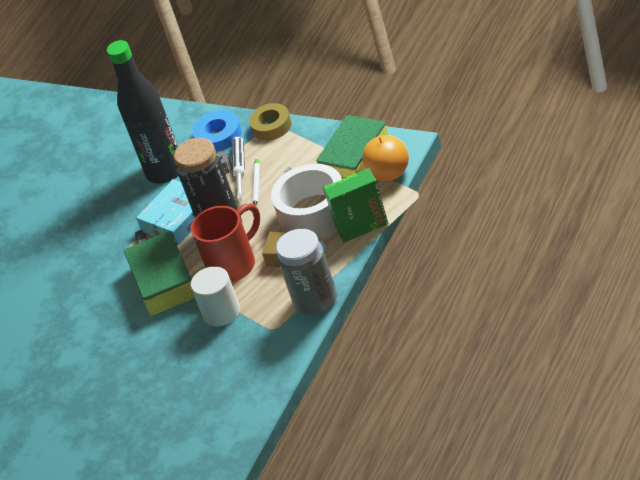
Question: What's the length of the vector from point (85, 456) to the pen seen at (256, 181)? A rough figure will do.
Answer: 0.5 m

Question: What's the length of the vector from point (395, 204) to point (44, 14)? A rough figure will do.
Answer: 1.9 m

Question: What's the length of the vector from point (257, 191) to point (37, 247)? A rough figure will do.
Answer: 0.3 m

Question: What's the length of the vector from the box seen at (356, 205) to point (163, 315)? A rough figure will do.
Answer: 0.3 m

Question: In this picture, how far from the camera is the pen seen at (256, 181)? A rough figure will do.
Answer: 2.9 m

